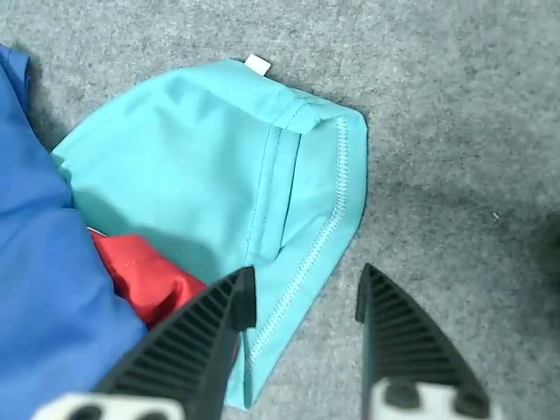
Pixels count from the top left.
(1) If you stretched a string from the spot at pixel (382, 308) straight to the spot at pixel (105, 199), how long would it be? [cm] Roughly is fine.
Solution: 16
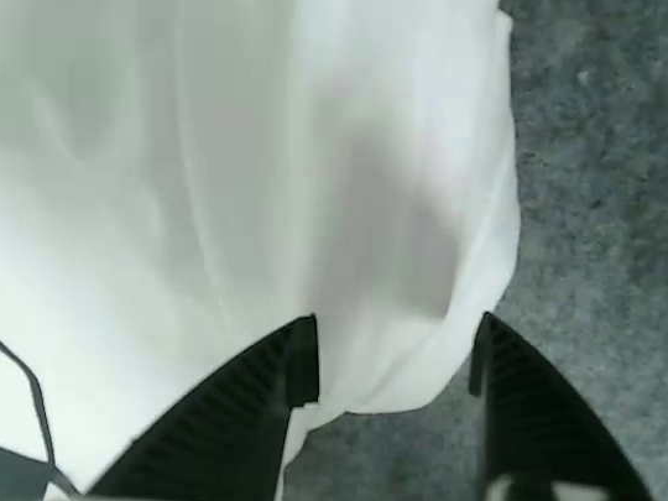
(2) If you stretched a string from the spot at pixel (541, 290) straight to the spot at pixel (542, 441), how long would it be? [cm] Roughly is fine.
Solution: 5
